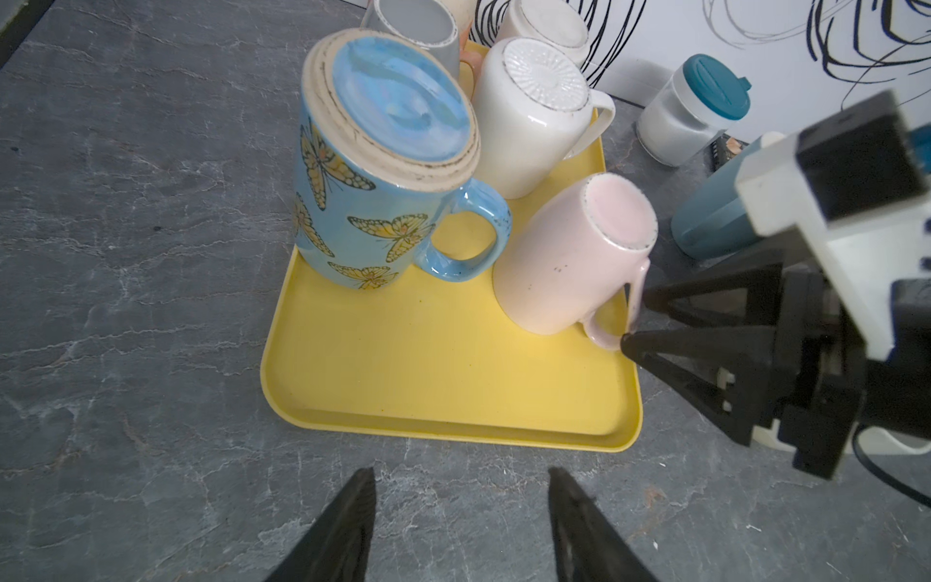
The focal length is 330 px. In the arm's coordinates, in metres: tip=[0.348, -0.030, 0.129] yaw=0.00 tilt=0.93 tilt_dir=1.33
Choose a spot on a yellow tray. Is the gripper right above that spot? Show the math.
Yellow tray: at (412, 358)
Going straight down, the gripper lands at: (397, 468)
Gap right in the image ~ 0.005 m
Gap up in the image ~ 0.064 m
Image right, in the arm's axes = (cos(yaw), sin(yaw)) = (cos(0.00), sin(0.00)) = (1.000, 0.000)
Image up, in the arm's axes = (-sin(yaw), cos(yaw)) = (0.000, 1.000)
Move = gap right * image right + gap up * image up = 0.005 * (1.000, 0.000) + 0.064 * (0.000, 1.000) = (0.005, 0.064) m
Target = tip + move = (0.348, -0.030) + (0.005, 0.064) = (0.353, 0.034) m
Distance to move = sqrt(0.005**2 + 0.064**2) = 0.064 m
Lined up (within 0.02 m)? 0.064 >= 0.02, so no
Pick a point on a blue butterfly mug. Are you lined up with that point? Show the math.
Blue butterfly mug: at (386, 160)
Going straight down, the gripper lands at: (397, 468)
Gap right in the image ~ -0.030 m
Gap up in the image ~ 0.107 m
Image right, in the arm's axes = (cos(yaw), sin(yaw)) = (cos(0.00), sin(0.00)) = (1.000, 0.000)
Image up, in the arm's axes = (-sin(yaw), cos(yaw)) = (0.000, 1.000)
Move = gap right * image right + gap up * image up = -0.030 * (1.000, 0.000) + 0.107 * (0.000, 1.000) = (-0.030, 0.107) m
Target = tip + move = (0.348, -0.030) + (-0.030, 0.107) = (0.318, 0.077) m
Distance to move = sqrt((-0.030)**2 + 0.107**2) = 0.111 m
Lined up (within 0.02 m)? 0.111 >= 0.02, so no
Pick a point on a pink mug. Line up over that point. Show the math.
Pink mug: at (583, 245)
Going straight down, the gripper lands at: (397, 468)
Gap right in the image ~ 0.086 m
Gap up in the image ~ 0.110 m
Image right, in the arm's axes = (cos(yaw), sin(yaw)) = (cos(0.00), sin(0.00)) = (1.000, 0.000)
Image up, in the arm's axes = (-sin(yaw), cos(yaw)) = (0.000, 1.000)
Move = gap right * image right + gap up * image up = 0.086 * (1.000, 0.000) + 0.110 * (0.000, 1.000) = (0.086, 0.110) m
Target = tip + move = (0.348, -0.030) + (0.086, 0.110) = (0.434, 0.080) m
Distance to move = sqrt(0.086**2 + 0.110**2) = 0.140 m
Lined up before the move (within 0.02 m)? 0.140 >= 0.02, so no
